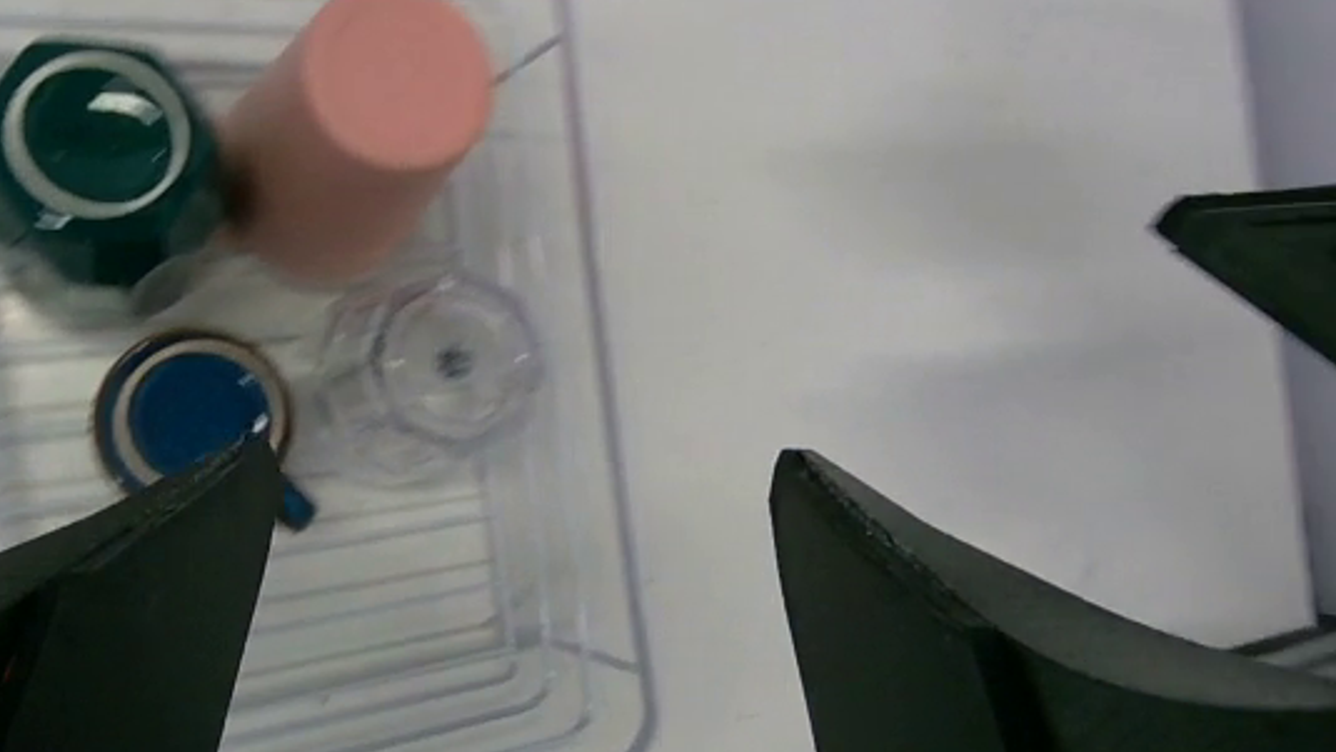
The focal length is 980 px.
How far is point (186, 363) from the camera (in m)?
0.310
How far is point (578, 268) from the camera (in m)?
0.483
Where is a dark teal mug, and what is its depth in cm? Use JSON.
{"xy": [91, 166], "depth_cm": 27.3}
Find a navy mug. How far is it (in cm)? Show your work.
Location: (188, 415)
Edges: (93, 423), (283, 381)
Size in the image = sqrt((283 - 93)^2 + (423 - 381)^2) = 195 px
Physical size: about 6.0 cm
Distance = focal length * physical size / size in the image = 980 * 6.0 / 195 = 30.2 cm
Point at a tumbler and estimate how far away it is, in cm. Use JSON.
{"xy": [365, 118], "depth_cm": 29.1}
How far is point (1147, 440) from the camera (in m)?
0.642
